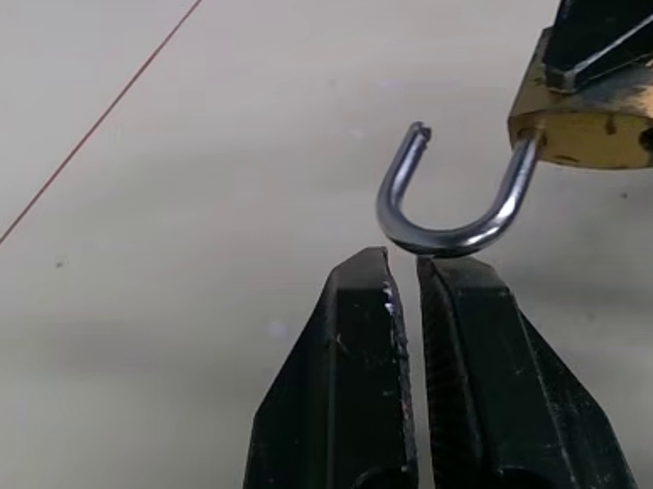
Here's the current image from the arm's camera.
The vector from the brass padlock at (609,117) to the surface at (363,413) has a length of five centimetres.
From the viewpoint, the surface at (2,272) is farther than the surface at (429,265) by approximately twelve centimetres.
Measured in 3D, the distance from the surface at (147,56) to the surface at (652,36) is twenty-five centimetres.
